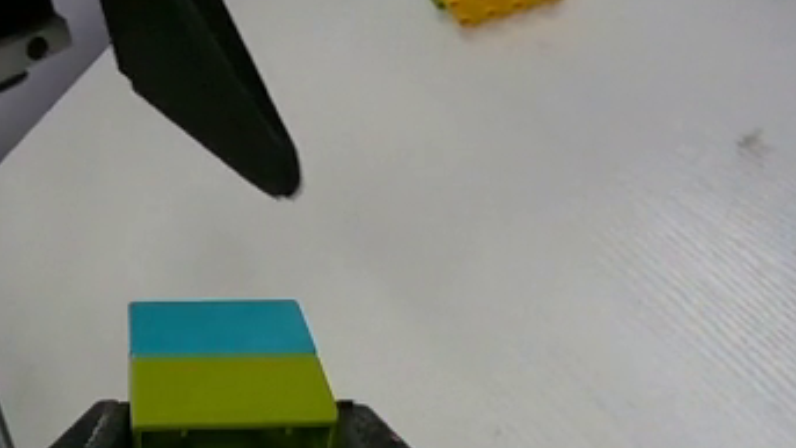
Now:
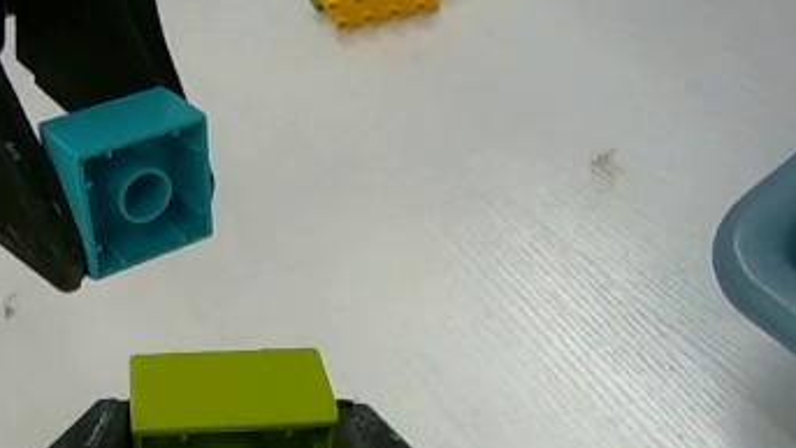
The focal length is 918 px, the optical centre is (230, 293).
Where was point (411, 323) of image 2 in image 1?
[557, 317]
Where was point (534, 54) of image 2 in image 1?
[669, 36]
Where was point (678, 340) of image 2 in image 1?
out of view
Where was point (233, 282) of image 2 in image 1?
[372, 284]
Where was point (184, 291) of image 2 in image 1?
[325, 295]
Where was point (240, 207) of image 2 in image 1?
[374, 210]
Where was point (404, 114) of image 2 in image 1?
[536, 107]
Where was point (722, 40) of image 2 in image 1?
out of view
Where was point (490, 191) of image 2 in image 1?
[631, 179]
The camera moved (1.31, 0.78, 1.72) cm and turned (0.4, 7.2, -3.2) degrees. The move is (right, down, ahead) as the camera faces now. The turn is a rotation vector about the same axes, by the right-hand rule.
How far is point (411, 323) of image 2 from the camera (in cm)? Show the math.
Same point in image 1: (557, 317)
Lens distortion: small
With the camera's turn undone = (557, 317) rotated by (-0.4, -7.2, 3.2) degrees = (430, 337)
Parallax in x = 430 - 411 = 19 px
Pixels from centre = 430 - 230 = 200 px
Depth = (focal length * move right - pixels from centre * move ahead) / parallax = (918 * 1.31 - 200 * 1.72) / 19 = (1202.58 - 344) / 19 = 858.58 / 19 = 45.2 cm
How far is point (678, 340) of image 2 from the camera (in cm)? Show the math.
Same point in image 1: out of view, so can't triangulate
Estimated depth: about 37.9 cm
